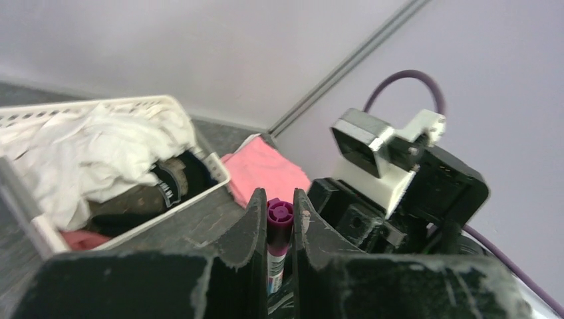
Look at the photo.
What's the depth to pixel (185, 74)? 61.5 cm
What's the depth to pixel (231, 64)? 64.2 cm
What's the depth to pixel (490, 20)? 60.1 cm
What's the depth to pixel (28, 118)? 34.6 cm
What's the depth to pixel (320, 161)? 85.1 cm
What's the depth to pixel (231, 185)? 61.0 cm
